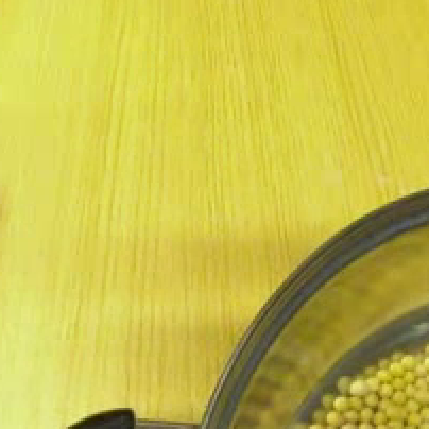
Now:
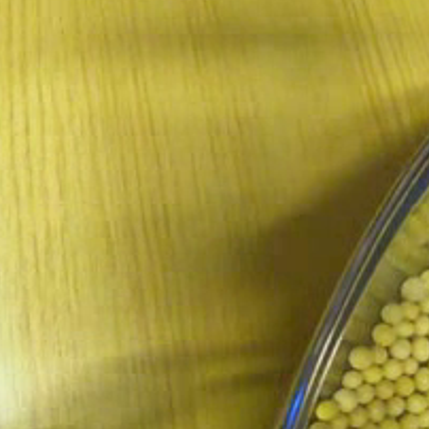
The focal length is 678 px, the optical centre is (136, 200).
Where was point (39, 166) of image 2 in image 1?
[145, 362]
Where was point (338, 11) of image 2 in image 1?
hidden
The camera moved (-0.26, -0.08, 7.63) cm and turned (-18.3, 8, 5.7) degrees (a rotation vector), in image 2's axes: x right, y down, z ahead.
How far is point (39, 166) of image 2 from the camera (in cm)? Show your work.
Same point in image 1: (145, 362)
Lens distortion: too large to triangulate
Depth by eye ≈ 19.3 cm
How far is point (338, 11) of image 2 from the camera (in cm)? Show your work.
Same point in image 1: hidden, so can't triangulate
Depth by eye ≈ 22.6 cm
